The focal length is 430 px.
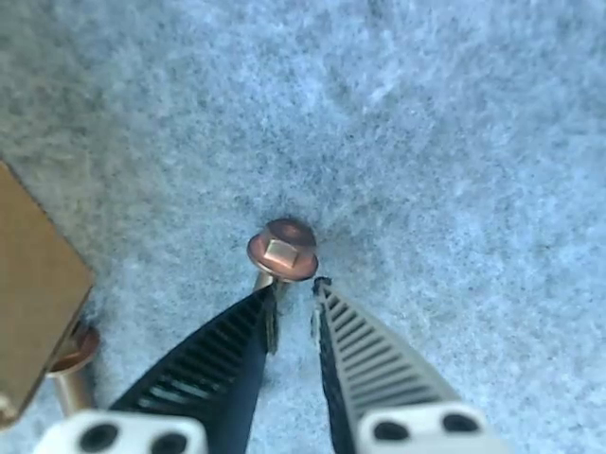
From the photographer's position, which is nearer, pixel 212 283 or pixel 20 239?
pixel 20 239

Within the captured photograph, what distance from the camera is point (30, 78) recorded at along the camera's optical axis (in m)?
0.101

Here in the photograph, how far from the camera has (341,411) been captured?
86 millimetres

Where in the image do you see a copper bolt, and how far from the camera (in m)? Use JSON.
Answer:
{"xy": [281, 252], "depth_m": 0.115}

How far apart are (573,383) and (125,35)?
0.195 metres

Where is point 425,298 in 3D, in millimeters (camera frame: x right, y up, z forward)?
(41, -24, 143)

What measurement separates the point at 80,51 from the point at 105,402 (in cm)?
11.8

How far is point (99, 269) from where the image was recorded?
0.128 metres

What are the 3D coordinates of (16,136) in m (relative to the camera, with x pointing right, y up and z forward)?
(-0.072, 0.023, 0.108)

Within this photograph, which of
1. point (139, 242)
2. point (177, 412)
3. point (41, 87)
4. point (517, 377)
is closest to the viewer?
point (177, 412)

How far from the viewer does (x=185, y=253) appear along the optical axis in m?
0.127

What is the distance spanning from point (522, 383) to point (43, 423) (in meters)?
0.181

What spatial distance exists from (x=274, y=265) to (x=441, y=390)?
0.052 meters

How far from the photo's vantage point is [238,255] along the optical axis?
0.129 m

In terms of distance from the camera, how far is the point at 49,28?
9.7 centimetres

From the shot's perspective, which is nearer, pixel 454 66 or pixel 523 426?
pixel 454 66

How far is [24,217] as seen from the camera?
0.369 ft

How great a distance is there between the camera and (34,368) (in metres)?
0.094
